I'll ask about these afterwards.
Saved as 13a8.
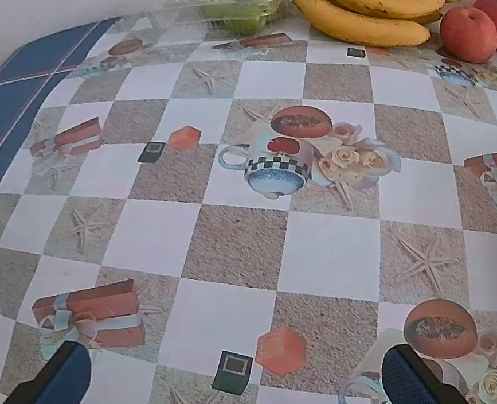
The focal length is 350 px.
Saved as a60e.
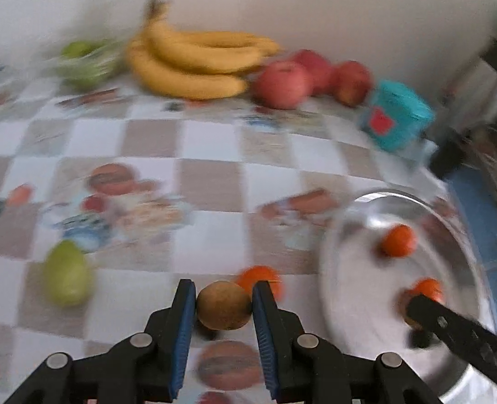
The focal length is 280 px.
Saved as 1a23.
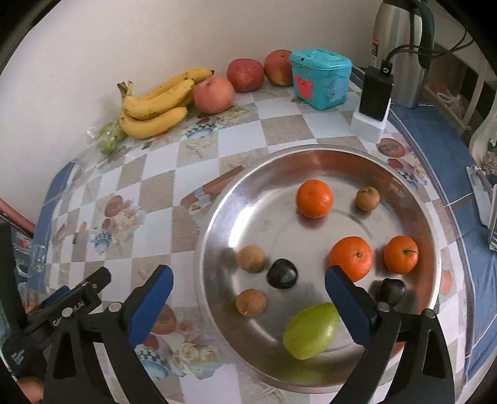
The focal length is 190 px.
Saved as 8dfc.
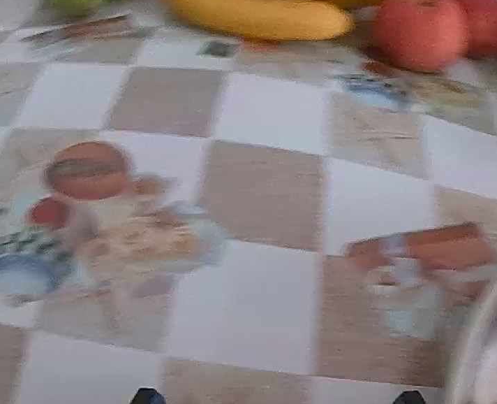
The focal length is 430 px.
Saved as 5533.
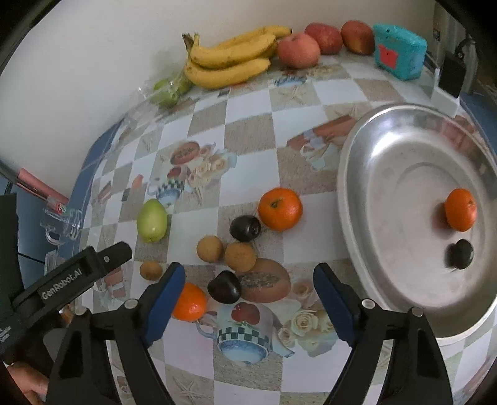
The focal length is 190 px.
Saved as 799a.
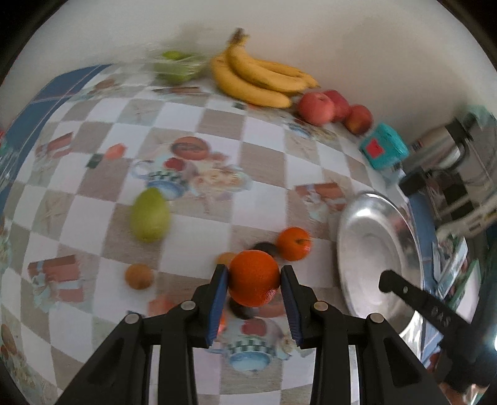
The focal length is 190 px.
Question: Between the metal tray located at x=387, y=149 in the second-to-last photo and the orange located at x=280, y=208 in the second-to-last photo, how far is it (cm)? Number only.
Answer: 14

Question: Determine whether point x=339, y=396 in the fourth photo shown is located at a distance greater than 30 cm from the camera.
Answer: no

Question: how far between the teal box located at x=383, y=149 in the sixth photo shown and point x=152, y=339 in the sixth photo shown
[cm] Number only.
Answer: 45

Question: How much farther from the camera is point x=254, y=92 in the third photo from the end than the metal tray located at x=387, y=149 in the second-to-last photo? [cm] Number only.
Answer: 12

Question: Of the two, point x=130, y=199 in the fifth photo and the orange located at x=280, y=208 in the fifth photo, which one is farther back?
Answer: point x=130, y=199 in the fifth photo

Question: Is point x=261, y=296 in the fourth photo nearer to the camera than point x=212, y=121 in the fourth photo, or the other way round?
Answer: point x=261, y=296 in the fourth photo

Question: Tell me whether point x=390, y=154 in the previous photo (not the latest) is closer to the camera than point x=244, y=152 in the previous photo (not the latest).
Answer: yes

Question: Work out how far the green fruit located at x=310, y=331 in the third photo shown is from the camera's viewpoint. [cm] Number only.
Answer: 12

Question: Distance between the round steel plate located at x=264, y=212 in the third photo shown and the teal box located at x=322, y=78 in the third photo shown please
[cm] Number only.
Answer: 21

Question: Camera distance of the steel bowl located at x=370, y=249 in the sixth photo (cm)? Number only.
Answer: 26

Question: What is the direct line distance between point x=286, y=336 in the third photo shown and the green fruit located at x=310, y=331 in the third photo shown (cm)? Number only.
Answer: 2

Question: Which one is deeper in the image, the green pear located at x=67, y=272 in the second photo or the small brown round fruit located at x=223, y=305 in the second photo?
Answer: green pear

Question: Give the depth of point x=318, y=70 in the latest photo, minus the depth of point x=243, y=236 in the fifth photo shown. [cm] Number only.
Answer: 17

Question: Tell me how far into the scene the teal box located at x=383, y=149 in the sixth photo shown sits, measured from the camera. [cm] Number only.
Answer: 31

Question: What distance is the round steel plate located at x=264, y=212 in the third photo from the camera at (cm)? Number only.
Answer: 20

